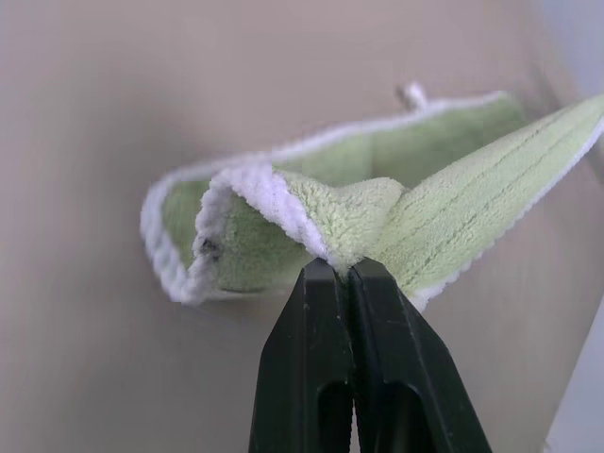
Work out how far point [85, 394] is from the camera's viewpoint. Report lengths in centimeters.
I'd say 11.7 cm.
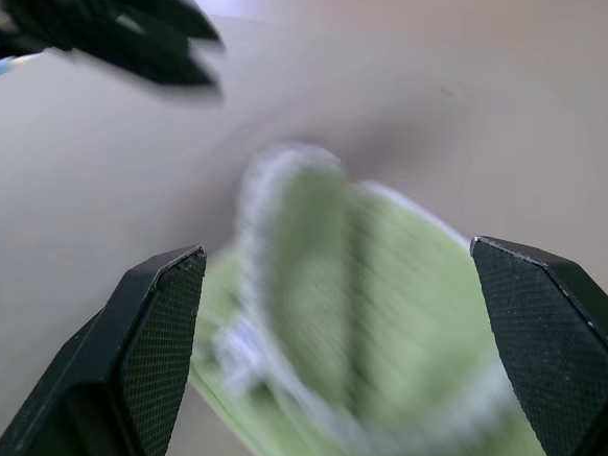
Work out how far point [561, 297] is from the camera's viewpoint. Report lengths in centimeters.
I'd say 6.8 cm.
